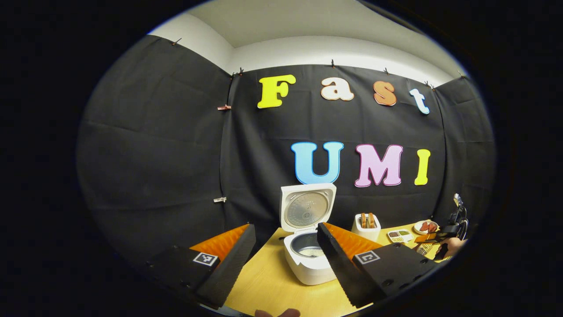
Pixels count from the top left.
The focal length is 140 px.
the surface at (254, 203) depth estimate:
0.936 metres
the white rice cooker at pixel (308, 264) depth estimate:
0.300 metres
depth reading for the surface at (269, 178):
0.904 metres
